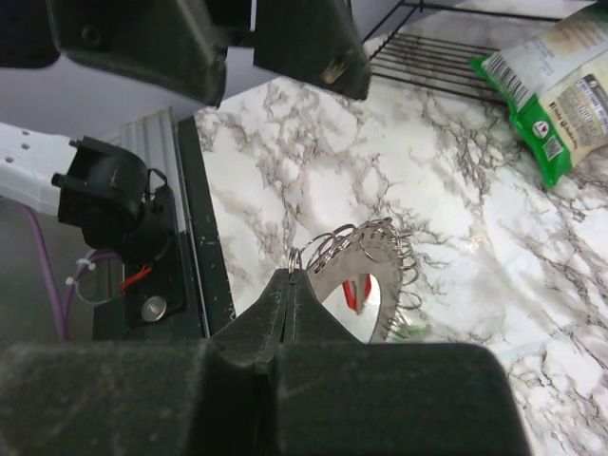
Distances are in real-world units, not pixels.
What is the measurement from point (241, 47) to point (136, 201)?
0.239m

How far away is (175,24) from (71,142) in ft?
1.028

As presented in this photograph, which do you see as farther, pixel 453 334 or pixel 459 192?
pixel 459 192

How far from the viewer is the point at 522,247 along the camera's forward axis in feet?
1.170

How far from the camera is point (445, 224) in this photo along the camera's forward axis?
390mm

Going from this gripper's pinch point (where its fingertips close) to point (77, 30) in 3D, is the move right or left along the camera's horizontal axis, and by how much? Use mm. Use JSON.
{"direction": "left", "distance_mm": 75}

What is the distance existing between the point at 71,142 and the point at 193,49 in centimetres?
31.9

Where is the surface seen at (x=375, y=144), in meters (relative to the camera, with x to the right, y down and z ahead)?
(0.089, -0.109, 0.478)

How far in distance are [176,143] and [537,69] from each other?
0.488 metres

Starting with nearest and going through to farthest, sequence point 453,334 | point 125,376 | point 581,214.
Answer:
point 125,376
point 453,334
point 581,214

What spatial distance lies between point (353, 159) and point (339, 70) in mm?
342

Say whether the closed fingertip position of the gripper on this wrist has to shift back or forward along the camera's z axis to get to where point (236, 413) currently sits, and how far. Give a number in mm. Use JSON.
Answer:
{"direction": "back", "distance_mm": 98}

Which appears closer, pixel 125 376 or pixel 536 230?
pixel 125 376

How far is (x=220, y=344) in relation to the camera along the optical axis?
0.076 meters

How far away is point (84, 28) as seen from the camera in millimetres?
131

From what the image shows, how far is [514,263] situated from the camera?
1.147 ft

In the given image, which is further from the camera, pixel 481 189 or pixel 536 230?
pixel 481 189

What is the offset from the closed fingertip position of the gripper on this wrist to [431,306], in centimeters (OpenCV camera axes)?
(12.2, 5.1, 19.6)

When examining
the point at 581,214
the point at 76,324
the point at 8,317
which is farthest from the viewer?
the point at 8,317

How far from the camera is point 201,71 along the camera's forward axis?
0.098 metres

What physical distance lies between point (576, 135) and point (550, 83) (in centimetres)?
5.9

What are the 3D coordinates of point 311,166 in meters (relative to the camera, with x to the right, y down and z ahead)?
(0.006, -0.082, 0.484)

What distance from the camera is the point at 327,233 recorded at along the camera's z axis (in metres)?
0.420

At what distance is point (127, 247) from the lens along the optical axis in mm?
407

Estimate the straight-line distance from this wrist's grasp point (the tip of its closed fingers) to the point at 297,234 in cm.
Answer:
28.0

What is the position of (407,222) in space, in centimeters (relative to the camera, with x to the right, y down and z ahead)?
(10.8, -0.8, 40.2)

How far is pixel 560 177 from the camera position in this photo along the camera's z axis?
0.371 metres
